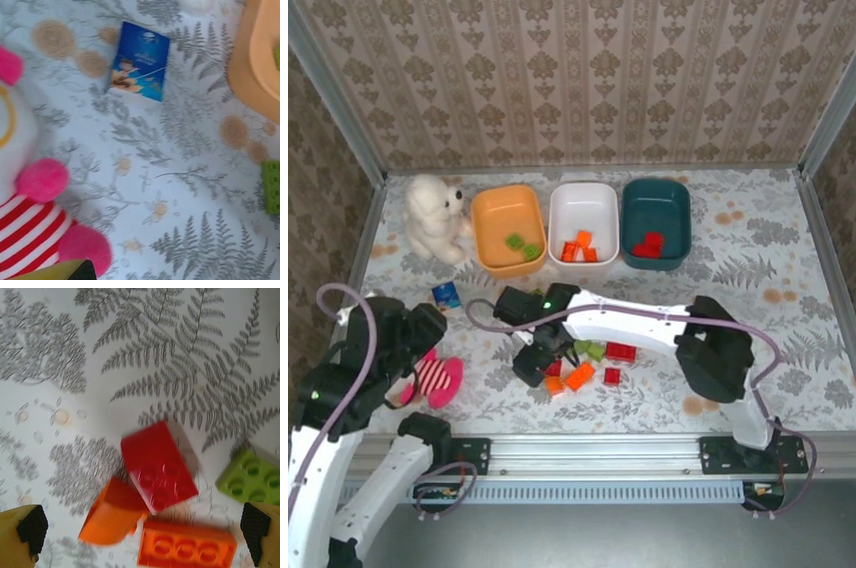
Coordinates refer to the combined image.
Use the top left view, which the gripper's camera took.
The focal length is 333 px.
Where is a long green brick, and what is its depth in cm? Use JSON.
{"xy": [276, 185], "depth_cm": 39.9}
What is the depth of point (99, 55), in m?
0.334
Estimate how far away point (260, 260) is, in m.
0.381
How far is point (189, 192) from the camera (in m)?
0.354
